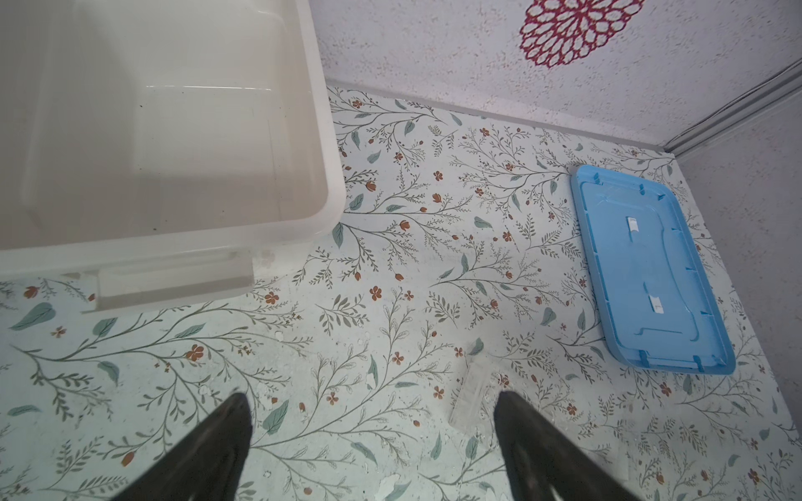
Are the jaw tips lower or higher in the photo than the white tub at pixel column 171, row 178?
lower
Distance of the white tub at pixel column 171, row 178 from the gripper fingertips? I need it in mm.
389
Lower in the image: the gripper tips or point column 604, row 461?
point column 604, row 461
